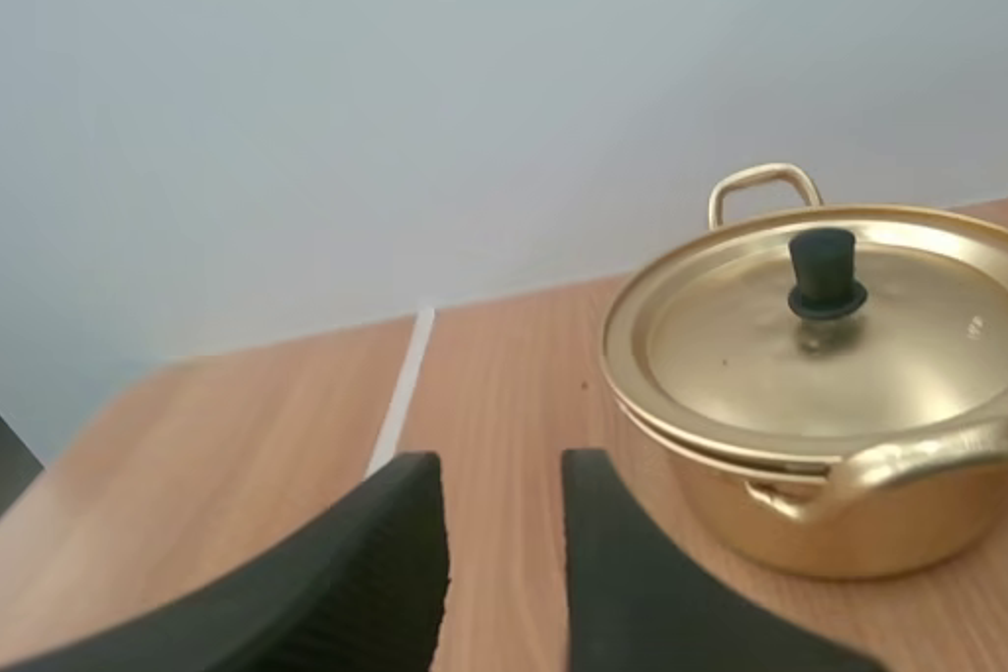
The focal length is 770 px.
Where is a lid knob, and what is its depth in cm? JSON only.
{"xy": [822, 272], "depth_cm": 26.7}
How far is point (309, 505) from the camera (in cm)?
36.5
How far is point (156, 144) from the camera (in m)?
0.450
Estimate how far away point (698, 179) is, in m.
0.469
